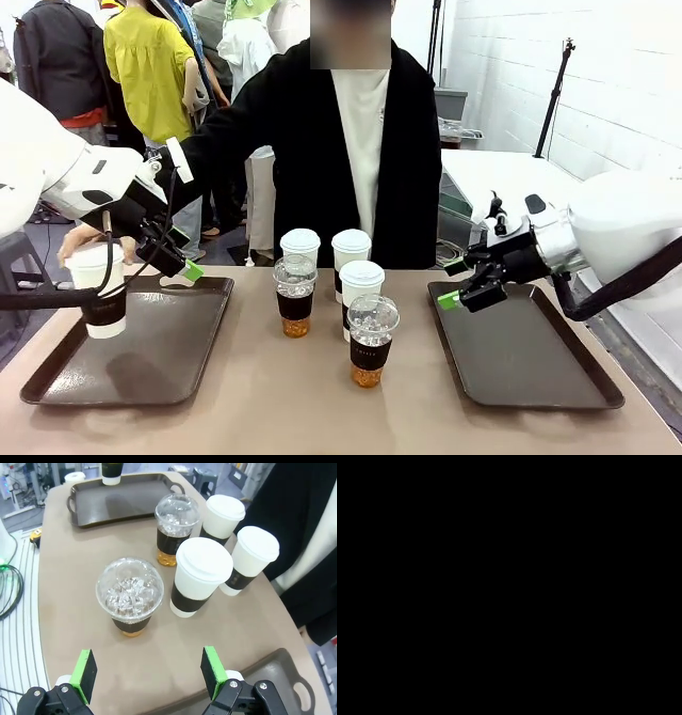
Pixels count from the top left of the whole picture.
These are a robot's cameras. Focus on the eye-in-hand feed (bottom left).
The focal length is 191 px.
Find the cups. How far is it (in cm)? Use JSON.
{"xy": [130, 595], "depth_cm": 21.8}
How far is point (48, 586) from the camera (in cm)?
38.4
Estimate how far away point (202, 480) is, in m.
1.99
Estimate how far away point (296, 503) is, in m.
0.36
